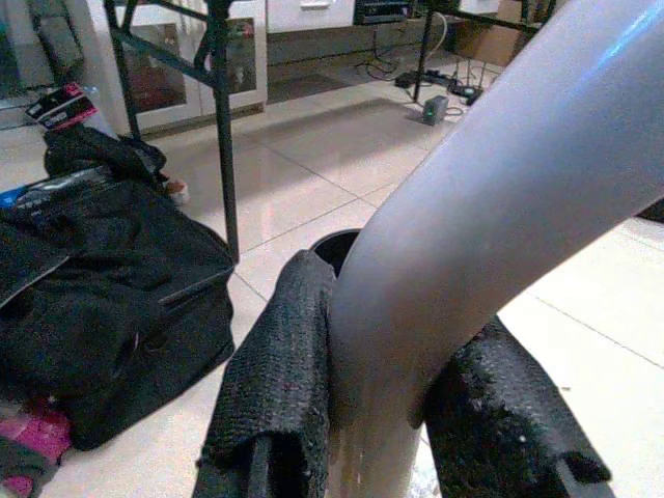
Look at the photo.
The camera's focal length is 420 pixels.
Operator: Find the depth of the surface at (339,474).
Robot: Roughly 3.4 in
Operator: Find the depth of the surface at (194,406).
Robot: Roughly 31.0 in
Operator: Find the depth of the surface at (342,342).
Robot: Roughly 2.7 in
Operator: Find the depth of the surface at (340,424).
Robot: Roughly 3.0 in
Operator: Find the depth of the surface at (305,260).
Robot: Roughly 3.4 in
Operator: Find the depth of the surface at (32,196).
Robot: Roughly 34.2 in
